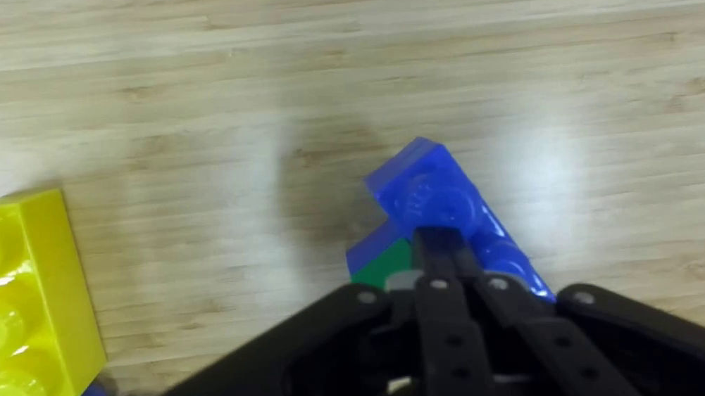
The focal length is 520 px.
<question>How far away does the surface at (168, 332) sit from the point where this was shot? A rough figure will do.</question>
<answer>27 centimeters</answer>
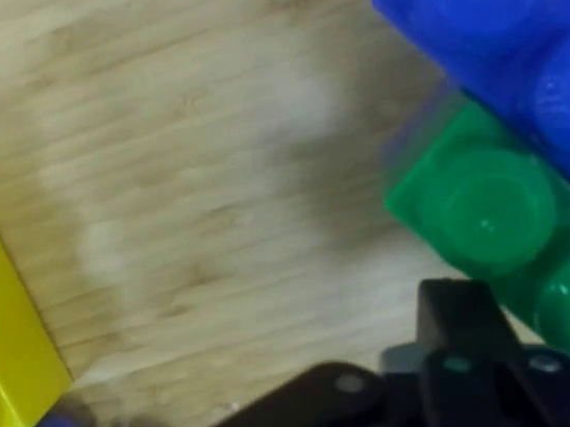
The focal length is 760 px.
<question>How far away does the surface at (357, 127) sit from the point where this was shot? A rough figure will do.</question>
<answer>24 centimeters</answer>
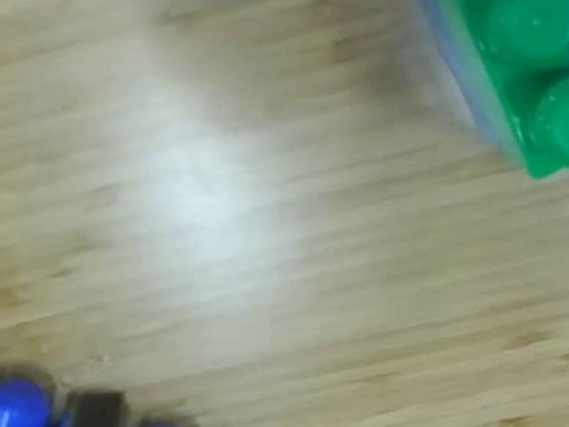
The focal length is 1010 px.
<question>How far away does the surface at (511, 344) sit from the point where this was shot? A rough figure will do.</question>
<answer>42 centimeters</answer>
